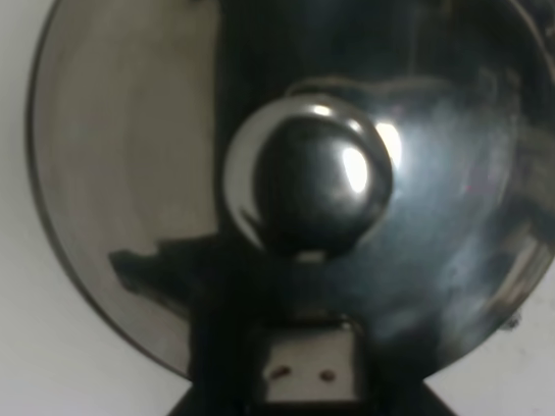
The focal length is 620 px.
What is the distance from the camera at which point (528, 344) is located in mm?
261

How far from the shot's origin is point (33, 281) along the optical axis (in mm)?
332

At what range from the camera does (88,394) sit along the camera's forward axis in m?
0.33

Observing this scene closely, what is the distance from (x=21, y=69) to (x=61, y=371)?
0.16 meters

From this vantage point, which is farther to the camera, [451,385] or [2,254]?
[2,254]

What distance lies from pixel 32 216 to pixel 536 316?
246 millimetres

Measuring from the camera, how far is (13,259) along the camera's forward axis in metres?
0.33

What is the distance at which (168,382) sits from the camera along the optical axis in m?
0.32

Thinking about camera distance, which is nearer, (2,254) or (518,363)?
(518,363)

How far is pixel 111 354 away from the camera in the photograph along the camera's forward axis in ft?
1.06

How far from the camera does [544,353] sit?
0.853 feet

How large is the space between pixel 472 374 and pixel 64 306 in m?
0.20

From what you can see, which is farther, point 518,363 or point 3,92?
point 3,92

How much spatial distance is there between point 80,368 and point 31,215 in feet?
0.28

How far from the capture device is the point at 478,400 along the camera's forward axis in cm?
27.1

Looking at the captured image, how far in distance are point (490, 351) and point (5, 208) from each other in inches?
9.83

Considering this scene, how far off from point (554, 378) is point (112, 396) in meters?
0.21

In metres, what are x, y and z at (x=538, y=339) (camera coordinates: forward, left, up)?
(0.260, -0.108, -0.054)

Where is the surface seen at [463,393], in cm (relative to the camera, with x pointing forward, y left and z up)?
(27.3, -8.1, -8.0)

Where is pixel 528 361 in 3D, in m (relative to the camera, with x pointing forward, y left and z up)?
(0.262, -0.105, -0.064)

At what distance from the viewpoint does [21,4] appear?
12.15 inches
